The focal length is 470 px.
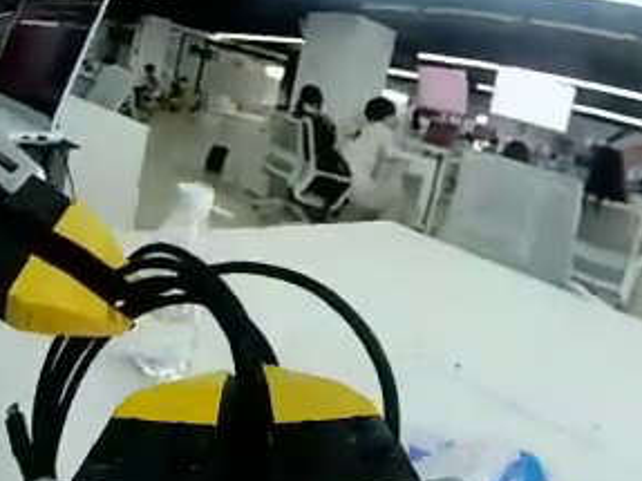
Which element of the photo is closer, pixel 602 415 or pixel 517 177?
pixel 602 415

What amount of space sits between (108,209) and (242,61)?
350.4cm

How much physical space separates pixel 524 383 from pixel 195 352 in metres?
0.399

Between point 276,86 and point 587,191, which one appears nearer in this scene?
point 587,191

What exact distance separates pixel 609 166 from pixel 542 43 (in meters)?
2.592

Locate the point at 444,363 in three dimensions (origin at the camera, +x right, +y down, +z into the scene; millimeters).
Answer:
(156, 156, 569)

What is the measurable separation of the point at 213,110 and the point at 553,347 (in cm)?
480.5

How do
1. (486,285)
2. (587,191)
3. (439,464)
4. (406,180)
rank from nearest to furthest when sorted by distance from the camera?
(439,464) → (486,285) → (587,191) → (406,180)

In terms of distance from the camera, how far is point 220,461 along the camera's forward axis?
0.246ft

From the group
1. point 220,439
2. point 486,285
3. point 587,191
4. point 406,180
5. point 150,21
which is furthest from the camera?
point 150,21

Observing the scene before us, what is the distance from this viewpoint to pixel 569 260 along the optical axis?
4.899ft

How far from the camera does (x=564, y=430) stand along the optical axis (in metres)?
0.452

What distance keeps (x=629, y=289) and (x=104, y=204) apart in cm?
304.2

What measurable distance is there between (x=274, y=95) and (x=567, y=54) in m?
3.296

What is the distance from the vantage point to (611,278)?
2418mm

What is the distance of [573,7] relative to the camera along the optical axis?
3821 millimetres

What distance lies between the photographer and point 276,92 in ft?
16.557

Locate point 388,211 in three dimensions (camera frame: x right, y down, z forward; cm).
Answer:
(54.8, -22.6, 384.5)

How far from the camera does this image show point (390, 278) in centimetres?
83.2

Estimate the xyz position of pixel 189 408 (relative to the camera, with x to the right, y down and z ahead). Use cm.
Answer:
(-2.6, 3.5, 9.1)

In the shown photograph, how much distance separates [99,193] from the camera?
1996 millimetres

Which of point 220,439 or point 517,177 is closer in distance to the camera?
point 220,439

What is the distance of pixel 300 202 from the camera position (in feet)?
11.226
